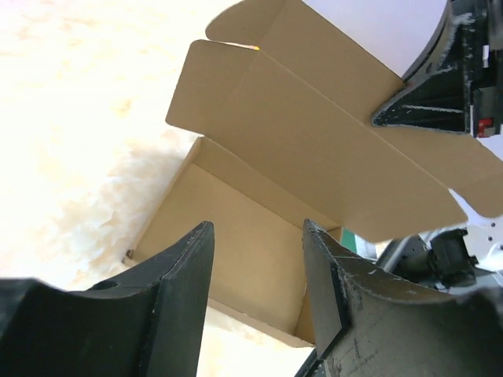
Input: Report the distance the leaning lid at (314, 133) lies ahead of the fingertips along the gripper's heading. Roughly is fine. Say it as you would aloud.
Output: seven inches
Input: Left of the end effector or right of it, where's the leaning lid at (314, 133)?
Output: right
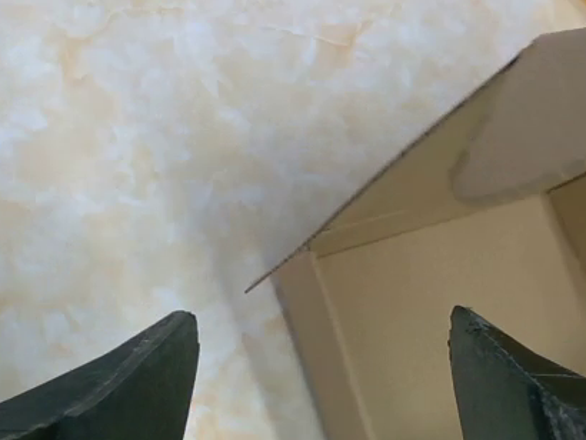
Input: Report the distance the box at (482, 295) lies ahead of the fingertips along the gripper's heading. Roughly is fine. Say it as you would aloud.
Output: six inches
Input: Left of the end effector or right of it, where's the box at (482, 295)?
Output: right
